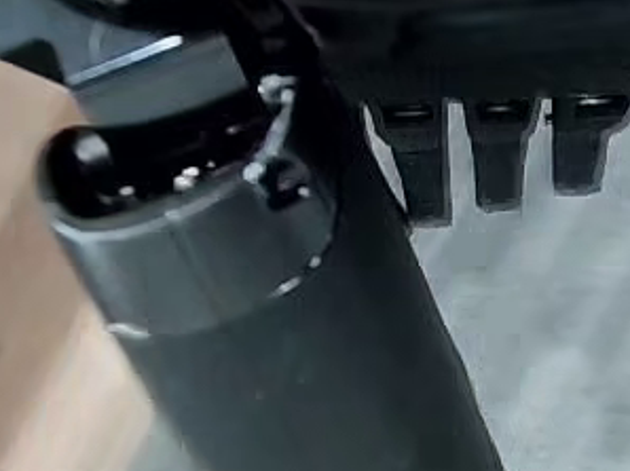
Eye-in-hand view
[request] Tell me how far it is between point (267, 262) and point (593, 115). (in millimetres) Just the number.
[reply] 68
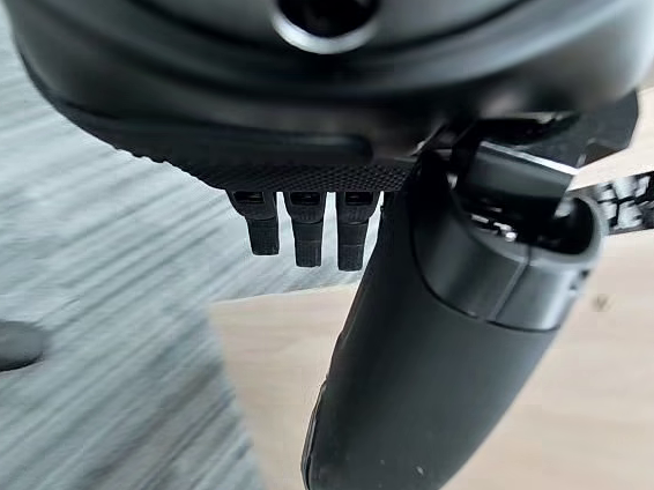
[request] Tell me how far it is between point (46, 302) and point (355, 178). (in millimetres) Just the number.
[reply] 654
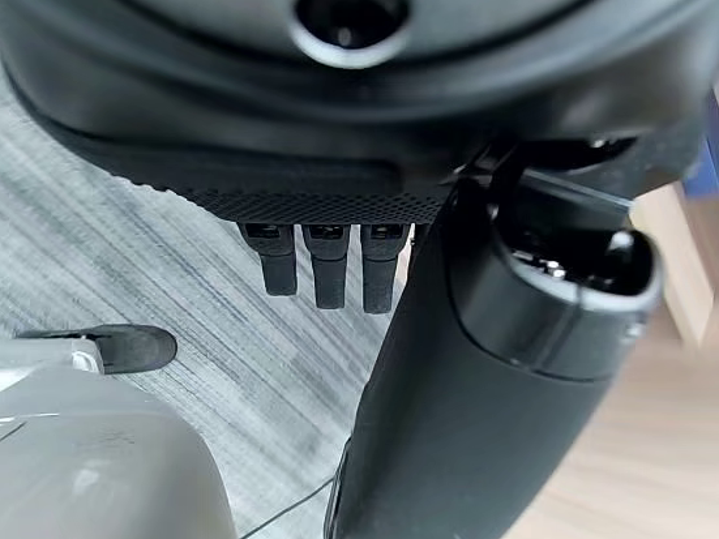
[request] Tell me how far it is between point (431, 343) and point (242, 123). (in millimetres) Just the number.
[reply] 42
